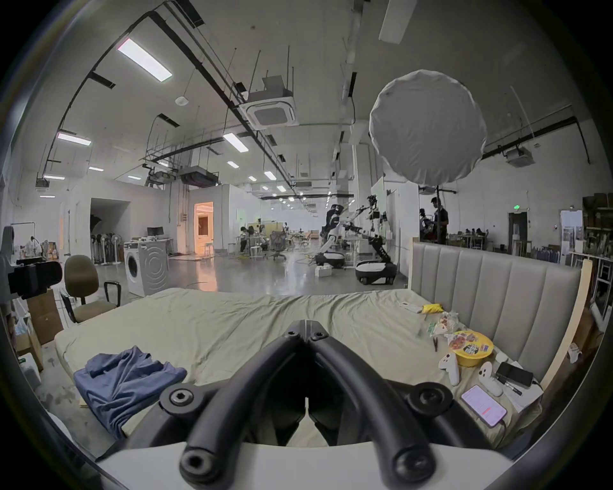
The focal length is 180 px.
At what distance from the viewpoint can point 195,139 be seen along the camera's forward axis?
5754 millimetres

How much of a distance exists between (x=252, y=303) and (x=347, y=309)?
0.574 meters

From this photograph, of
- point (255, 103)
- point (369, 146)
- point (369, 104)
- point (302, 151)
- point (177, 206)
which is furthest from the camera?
point (302, 151)

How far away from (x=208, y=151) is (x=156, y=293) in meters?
7.804

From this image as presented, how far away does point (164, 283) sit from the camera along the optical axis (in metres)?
2.320

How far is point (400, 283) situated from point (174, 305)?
3056 mm

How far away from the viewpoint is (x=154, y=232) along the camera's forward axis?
18.377ft

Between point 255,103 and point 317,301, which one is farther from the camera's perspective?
point 255,103

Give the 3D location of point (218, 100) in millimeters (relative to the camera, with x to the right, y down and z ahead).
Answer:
(-2781, -4577, 4081)

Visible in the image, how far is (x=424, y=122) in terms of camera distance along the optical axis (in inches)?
32.08

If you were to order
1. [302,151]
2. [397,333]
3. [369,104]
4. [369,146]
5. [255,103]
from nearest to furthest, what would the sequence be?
1. [397,333]
2. [255,103]
3. [369,104]
4. [369,146]
5. [302,151]

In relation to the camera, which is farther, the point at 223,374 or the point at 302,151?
the point at 302,151

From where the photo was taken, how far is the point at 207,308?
0.937 meters

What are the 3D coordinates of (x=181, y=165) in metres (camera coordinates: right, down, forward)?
(-5.427, -3.470, 6.139)

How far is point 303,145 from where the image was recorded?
7.492 metres

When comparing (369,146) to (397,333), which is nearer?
(397,333)

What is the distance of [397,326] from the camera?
715 mm

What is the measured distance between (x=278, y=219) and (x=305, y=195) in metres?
1.511

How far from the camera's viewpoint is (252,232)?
21.826 ft

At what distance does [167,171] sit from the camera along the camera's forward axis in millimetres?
5834

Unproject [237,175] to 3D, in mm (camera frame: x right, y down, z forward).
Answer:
(-3223, -3262, 7682)

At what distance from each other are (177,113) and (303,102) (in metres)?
4.429

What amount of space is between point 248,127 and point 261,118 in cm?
117.9
